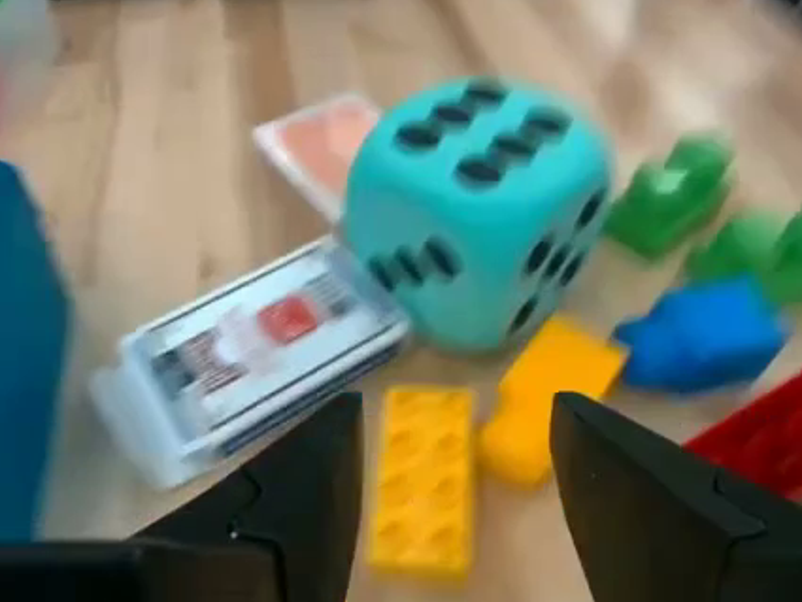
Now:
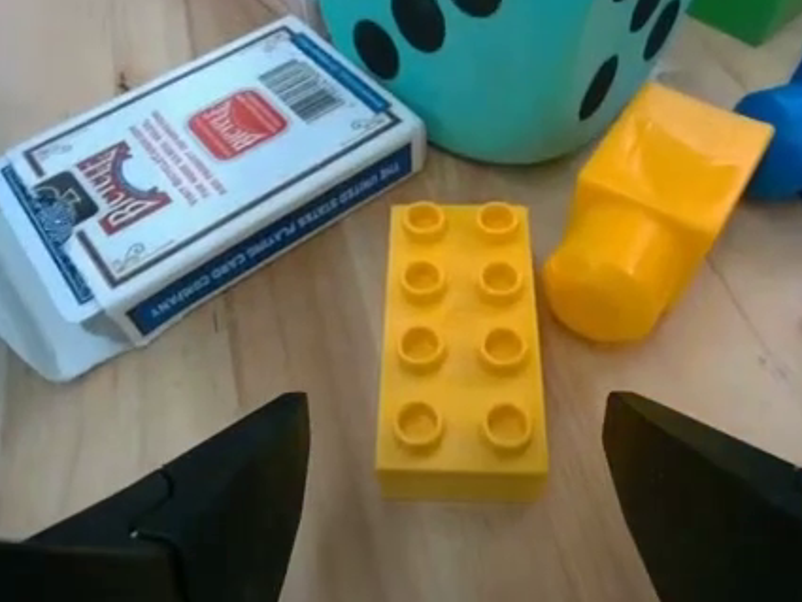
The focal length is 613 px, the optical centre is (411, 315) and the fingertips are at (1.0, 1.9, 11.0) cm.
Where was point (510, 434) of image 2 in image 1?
[448, 546]
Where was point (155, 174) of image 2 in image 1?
[236, 353]
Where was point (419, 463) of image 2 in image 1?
[394, 561]
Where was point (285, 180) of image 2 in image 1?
[321, 362]
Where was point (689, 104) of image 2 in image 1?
[574, 336]
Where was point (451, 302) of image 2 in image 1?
[419, 459]
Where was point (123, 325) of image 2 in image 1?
[210, 455]
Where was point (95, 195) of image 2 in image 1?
[197, 365]
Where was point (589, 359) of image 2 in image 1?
[502, 499]
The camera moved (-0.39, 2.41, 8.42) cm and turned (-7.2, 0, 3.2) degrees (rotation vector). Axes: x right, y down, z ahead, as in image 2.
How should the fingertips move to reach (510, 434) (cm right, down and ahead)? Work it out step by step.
Match in image 1: (448, 546)
Lens distortion: small
Without the rotation = (448, 546) rotated by (7.2, 0, -3.2) degrees = (457, 459)
Parallax in x = 457 - 510 = -53 px
Pixels from centre = 457 - 411 = 46 px
Depth = (focal length × move right - pixels from centre × move ahead) / parallax = (613 × (-0.39) - 46 × 8.42) / (-53) = (-239.07 - 387.32) / (-53) = -626.39 / (-53) = 11.8 cm
Right of the camera = (x - centre x) × depth / focal length = (510 - 411) × 11.8 / 613 = 1.9 cm
Down from the camera = (y - centre y) × depth / focal length = (434 - 315) × 11.8 / 613 = 2.3 cm
Offset = (right, down, depth) - fingertips = (1.9, 2.3, 11.8) - (1.0, 1.9, 11.0) = (0.9, 0.4, 0.8) cm
Between the fingers? maybe
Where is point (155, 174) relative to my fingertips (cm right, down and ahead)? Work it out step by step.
Match in image 1: (236, 353)
Lens distortion: small
Without the rotation = (236, 353) rotated by (7.2, 0, -3.2) degrees = (236, 286)
Parallax in y = 286 - 174 = 112 px
Pixels from centre = 286 - 315 = -29 px
Depth = (focal length × move down - pixels from centre × move ahead) / parallax = (613 × 2.41 - (-29) × 8.42) / 112 = (1477.33 - (-244.18)) / 112 = 1721.51 / 112 = 15.4 cm
Right of the camera = (x - centre x) × depth / focal length = (155 - 411) × 15.4 / 613 = -6.4 cm
Down from the camera = (y - centre y) × depth / focal length = (174 - 315) × 15.4 / 613 = -3.5 cm
Offset = (right, down, depth) - fingertips = (-6.4, -3.5, 15.4) - (1.0, 1.9, 11.0) = (-7.4, -5.4, 4.4) cm
Between the fingers? no
